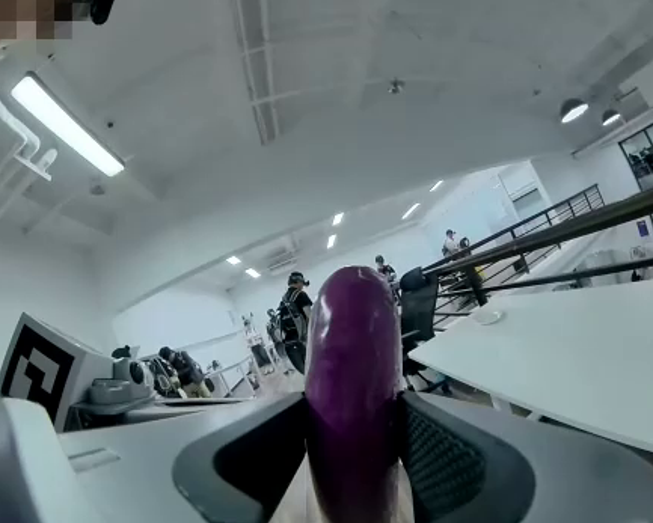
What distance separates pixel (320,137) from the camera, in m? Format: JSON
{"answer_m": 3.03}
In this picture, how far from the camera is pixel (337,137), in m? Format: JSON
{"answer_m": 3.05}
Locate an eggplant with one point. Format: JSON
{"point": [355, 401]}
